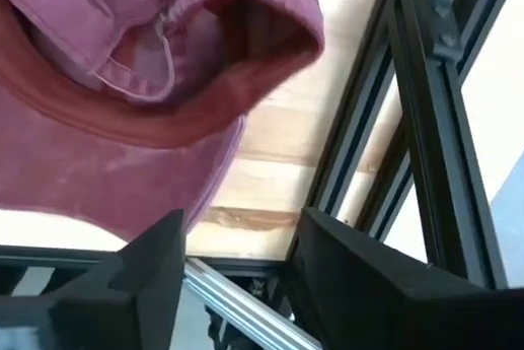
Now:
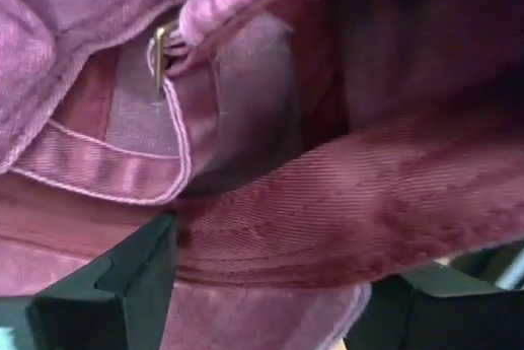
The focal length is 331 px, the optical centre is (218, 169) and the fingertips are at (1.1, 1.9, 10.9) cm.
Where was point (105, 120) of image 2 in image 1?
[133, 60]
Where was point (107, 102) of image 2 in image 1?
[133, 52]
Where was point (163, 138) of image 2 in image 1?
[159, 70]
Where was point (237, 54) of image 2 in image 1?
[195, 30]
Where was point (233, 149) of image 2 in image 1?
[193, 74]
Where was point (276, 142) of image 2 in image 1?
[214, 72]
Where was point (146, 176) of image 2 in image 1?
[151, 87]
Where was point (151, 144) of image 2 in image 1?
[152, 70]
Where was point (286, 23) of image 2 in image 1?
[216, 15]
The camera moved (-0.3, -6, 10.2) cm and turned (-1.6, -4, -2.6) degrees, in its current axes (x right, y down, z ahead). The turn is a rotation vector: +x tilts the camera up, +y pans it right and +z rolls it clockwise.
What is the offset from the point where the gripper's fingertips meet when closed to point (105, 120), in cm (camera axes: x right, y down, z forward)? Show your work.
Match in image 1: (133, 60)
Lens distortion: small
Corrected for the turn = (133, 60) rotated by (1.6, 4, 2.6) degrees = (162, 48)
Parallax in y = 48 − 120 = -72 px
Pixels from centre = 48 − 169 = -121 px
Depth = (focal length × move down − pixels from centre × move ahead) / parallax = (331 × (-6) − (-121) × 10.2) / (-72) = (-1986 − (-1234.2)) / (-72) = -751.8 / (-72) = 10.4 cm
Right of the camera = (x − centre x) × depth / focal length = (105 − 218) × 10.4 / 331 = -3.6 cm
Down from the camera = (y − centre y) × depth / focal length = (120 − 169) × 10.4 / 331 = -1.5 cm
From the fingertips = (right, down, depth) − fingertips = (-3.6, -1.5, 10.4) − (1.1, 1.9, 10.9) = (-4.7, -3.4, -0.5) cm
Is that point where the fingertips would close? no
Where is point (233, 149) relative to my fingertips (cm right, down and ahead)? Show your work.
Match in image 1: (193, 74)
Lens distortion: small
Corrected for the turn = (193, 74) rotated by (1.6, 4, 2.6) degrees = (221, 64)
Parallax in y = 64 − 149 = -85 px
Pixels from centre = 64 − 169 = -105 px
Depth = (focal length × move down − pixels from centre × move ahead) / parallax = (331 × (-6) − (-105) × 10.2) / (-85) = (-1986 − (-1071)) / (-85) = -915 / (-85) = 10.8 cm
Right of the camera = (x − centre x) × depth / focal length = (233 − 218) × 10.8 / 331 = 0.5 cm
Down from the camera = (y − centre y) × depth / focal length = (149 − 169) × 10.8 / 331 = -0.7 cm
From the fingertips = (right, down, depth) − fingertips = (0.5, -0.7, 10.8) − (1.1, 1.9, 10.9) = (-0.6, -2.6, -0.1) cm
Is that point where the fingertips would close? no
